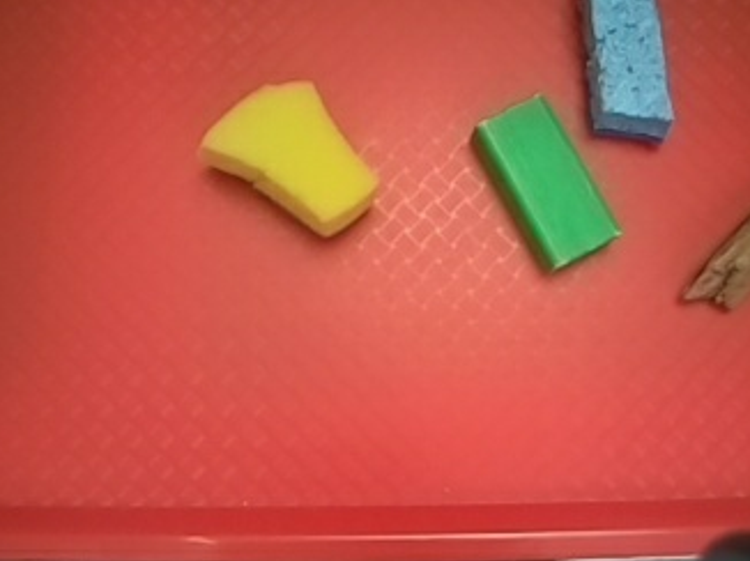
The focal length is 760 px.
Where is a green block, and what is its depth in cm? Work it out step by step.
Pixel: (546, 180)
Endpoints: (504, 111), (586, 255)
Size in the image = √((586 − 504)² + (255 − 111)²) = 166 px
True size ≈ 6.2 cm
Depth = focal length × true size / size in the image = 760 × 6.2 / 166 = 28.4 cm
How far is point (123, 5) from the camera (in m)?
0.297
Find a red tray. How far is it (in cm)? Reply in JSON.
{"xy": [51, 398], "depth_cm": 28.1}
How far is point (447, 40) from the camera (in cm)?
30.0
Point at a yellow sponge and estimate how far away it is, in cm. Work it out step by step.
Pixel: (288, 157)
Endpoints: (241, 99), (335, 233)
Size in the image = √((335 − 241)² + (233 − 99)²) = 164 px
True size ≈ 5.8 cm
Depth = focal length × true size / size in the image = 760 × 5.8 / 164 = 26.9 cm
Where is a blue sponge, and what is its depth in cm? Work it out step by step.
Pixel: (622, 44)
Endpoints: (587, 50), (663, 44)
Size in the image = √((663 − 587)² + (50 − 44)²) = 76 px
True size ≈ 3.0 cm
Depth = focal length × true size / size in the image = 760 × 3.0 / 76 = 30.0 cm
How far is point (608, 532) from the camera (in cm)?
26.9
